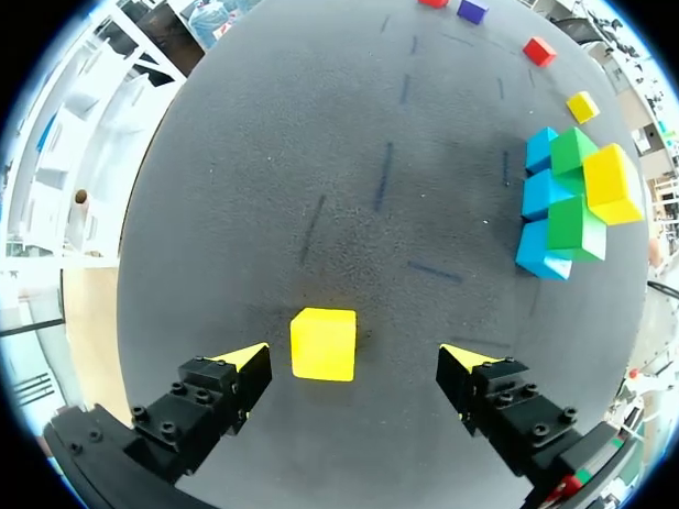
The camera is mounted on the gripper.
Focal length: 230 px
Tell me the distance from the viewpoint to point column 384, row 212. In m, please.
0.132 m.
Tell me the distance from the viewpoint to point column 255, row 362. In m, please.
0.090 m.
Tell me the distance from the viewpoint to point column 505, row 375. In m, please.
0.056 m.
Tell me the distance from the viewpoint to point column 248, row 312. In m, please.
0.137 m.
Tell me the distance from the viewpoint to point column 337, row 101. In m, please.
0.137 m.
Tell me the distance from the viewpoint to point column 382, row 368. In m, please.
0.129 m.
